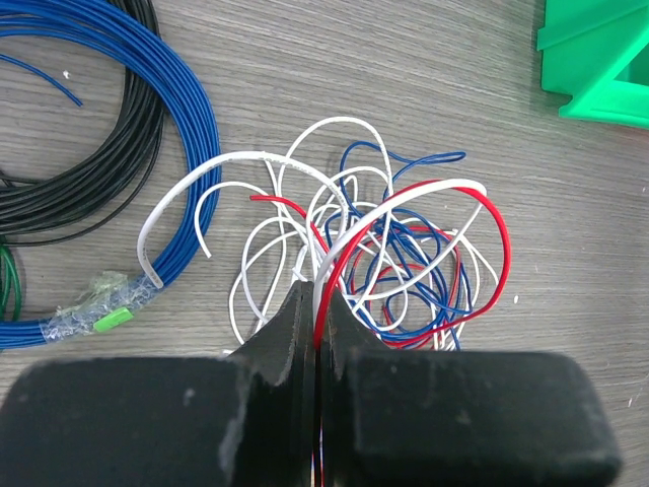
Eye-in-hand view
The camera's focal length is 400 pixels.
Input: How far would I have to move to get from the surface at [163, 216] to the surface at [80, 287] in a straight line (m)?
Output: around 0.049 m
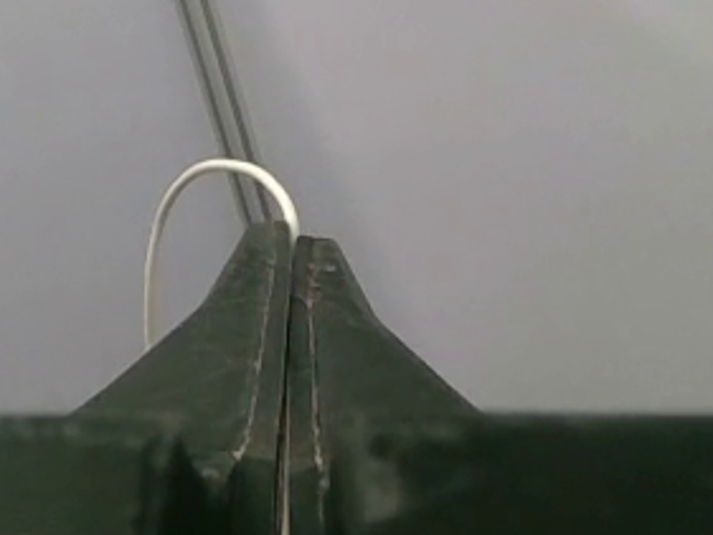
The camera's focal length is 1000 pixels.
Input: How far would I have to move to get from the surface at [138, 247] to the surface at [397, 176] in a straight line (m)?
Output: around 0.264 m
